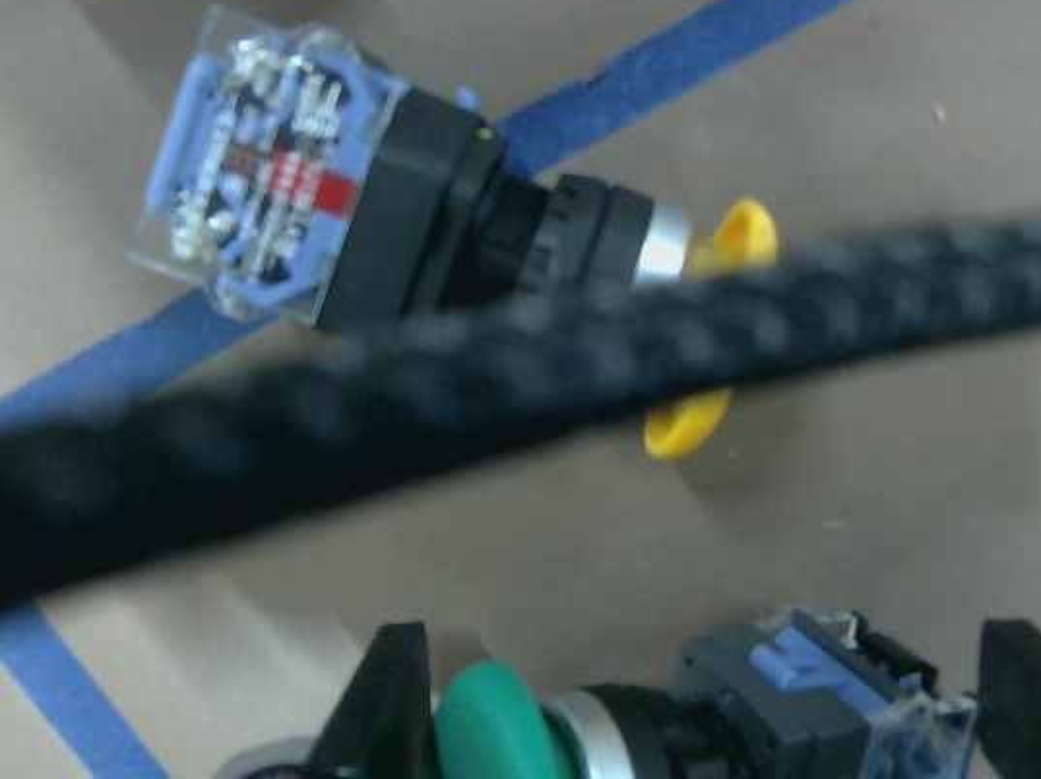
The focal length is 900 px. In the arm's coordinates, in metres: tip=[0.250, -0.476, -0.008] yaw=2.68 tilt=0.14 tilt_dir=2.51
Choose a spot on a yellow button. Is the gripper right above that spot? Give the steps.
Yellow button: at (369, 218)
Spot straight below the gripper: (695, 639)
Gap right in the image ~ -0.046 m
Gap up in the image ~ 0.077 m
Image right, in the arm's axes = (cos(yaw), sin(yaw)) = (cos(2.68), sin(2.68)) = (-0.895, 0.445)
Image up, in the arm's axes = (-sin(yaw), cos(yaw)) = (-0.445, -0.895)
Move = gap right * image right + gap up * image up = -0.046 * (-0.895, 0.445) + 0.077 * (-0.445, -0.895) = (0.007, -0.089) m
Target = tip + move = (0.250, -0.476) + (0.007, -0.089) = (0.257, -0.565) m
Distance to move = sqrt(0.007**2 + (-0.089)**2) = 0.089 m
Lined up (within 0.02 m)? 0.089 >= 0.02, so no
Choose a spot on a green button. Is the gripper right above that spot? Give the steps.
Green button: at (582, 731)
Spot straight below the gripper: (695, 639)
Gap right in the image ~ -0.023 m
Gap up in the image ~ 0.009 m, after correcting for the viewing angle (in raw pixels, the point is below the landing spot)
Image right, in the arm's axes = (cos(yaw), sin(yaw)) = (cos(2.68), sin(2.68)) = (-0.895, 0.445)
Image up, in the arm's axes = (-sin(yaw), cos(yaw)) = (-0.445, -0.895)
Move = gap right * image right + gap up * image up = -0.023 * (-0.895, 0.445) + 0.009 * (-0.445, -0.895) = (0.017, -0.018) m
Target = tip + move = (0.250, -0.476) + (0.017, -0.018) = (0.267, -0.494) m
Distance to move = sqrt(0.017**2 + (-0.018)**2) = 0.025 m
Lined up (within 0.02 m)? 0.025 >= 0.02, so no
